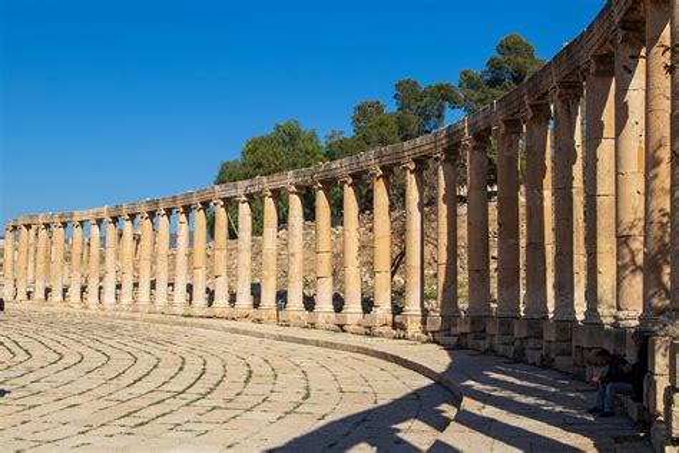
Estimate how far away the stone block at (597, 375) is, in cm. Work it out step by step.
Endpoints: (586, 373), (606, 373)
True size ~ 31.5 cm
Size in pixels = 606 - 586 = 20 px
Focal length ~ 910 px
Distance = focal length * true size / size in pixels = 910 * 31.5 / 20 = 1433.2 cm
